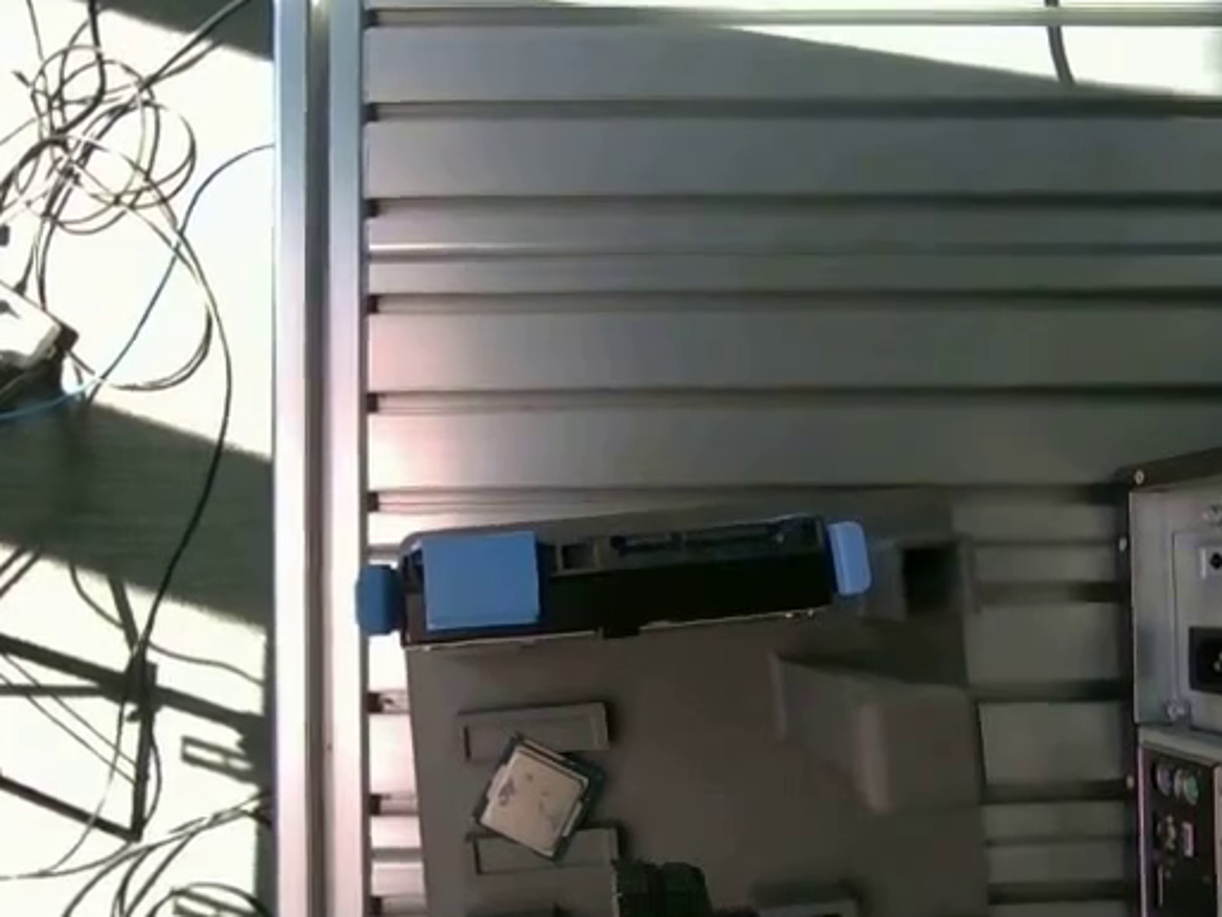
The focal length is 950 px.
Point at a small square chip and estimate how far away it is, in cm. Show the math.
Position in the image: (534, 803)
Endpoints: (516, 843), (559, 752)
Size in the image = sqrt((559 - 516)^2 + (843 - 752)^2) = 101 px
True size: about 3.7 cm
Depth = focal length * true size / size in the image = 950 * 3.7 / 101 = 34.8 cm
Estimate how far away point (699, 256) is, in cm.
38.1
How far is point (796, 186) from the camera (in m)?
0.38
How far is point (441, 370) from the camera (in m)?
0.38
